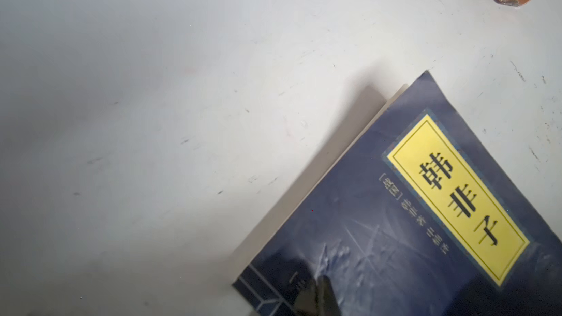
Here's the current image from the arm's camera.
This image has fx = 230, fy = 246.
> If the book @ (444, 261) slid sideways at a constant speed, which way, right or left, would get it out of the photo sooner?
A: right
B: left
A
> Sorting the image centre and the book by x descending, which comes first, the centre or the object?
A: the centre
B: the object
B
